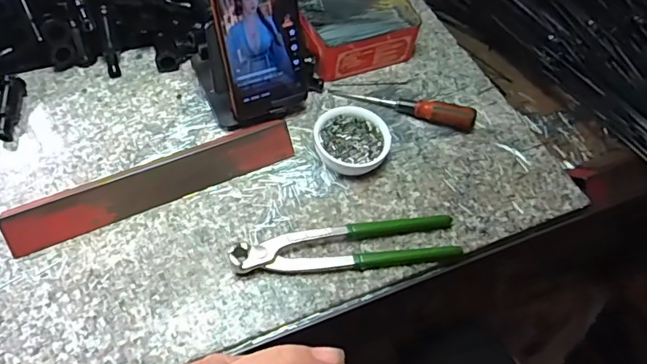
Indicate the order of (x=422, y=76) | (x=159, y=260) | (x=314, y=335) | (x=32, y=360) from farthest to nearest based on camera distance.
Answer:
(x=314, y=335) → (x=422, y=76) → (x=159, y=260) → (x=32, y=360)

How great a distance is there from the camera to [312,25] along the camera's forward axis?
552 millimetres

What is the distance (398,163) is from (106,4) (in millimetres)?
343

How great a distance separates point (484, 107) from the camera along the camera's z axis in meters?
0.571

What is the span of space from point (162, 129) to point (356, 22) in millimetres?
248

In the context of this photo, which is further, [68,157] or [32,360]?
[68,157]

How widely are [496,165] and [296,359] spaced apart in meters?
0.417

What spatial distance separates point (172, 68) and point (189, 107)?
0.059 m

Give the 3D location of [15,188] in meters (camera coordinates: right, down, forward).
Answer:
(-0.281, 0.006, 0.449)

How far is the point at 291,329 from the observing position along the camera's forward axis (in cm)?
40.4

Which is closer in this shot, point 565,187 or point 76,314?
point 76,314

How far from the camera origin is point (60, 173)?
18.19 inches

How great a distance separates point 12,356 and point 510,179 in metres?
0.466

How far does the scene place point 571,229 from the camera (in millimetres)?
787

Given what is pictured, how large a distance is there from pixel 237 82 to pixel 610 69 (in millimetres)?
418

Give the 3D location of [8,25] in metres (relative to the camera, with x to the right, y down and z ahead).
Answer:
(-0.320, -0.159, 0.506)

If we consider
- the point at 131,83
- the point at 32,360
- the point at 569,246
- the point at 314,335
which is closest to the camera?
the point at 32,360

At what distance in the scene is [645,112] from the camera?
0.564 m

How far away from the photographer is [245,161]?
0.484m

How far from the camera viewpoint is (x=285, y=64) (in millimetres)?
490

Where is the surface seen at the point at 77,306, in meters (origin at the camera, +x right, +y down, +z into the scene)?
(-0.197, 0.100, 0.393)

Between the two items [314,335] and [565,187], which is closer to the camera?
[565,187]

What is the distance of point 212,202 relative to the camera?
1.516 feet
